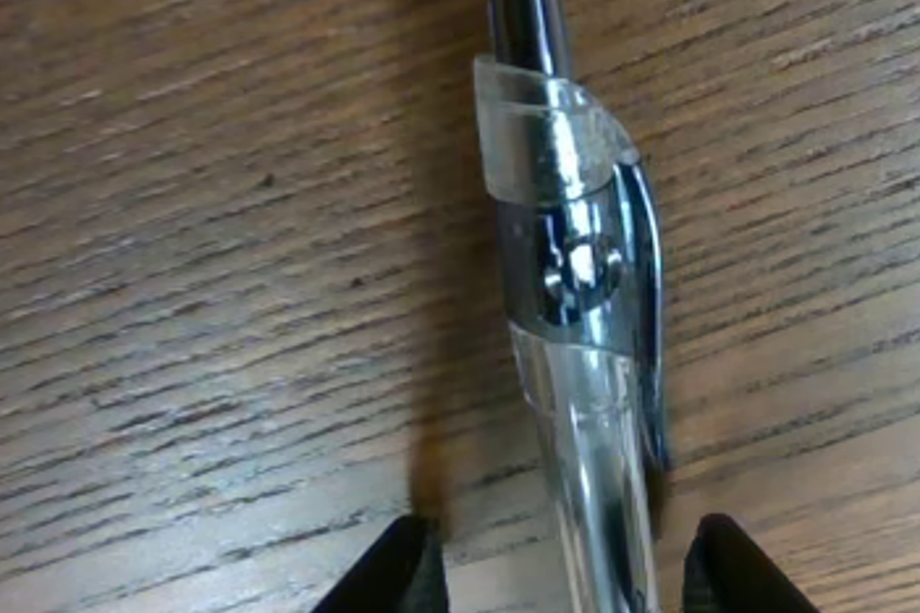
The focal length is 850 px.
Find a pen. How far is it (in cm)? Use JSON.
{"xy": [575, 313], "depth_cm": 7.8}
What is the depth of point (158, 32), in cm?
7.2
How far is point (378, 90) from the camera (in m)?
0.076
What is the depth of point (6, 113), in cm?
7.4
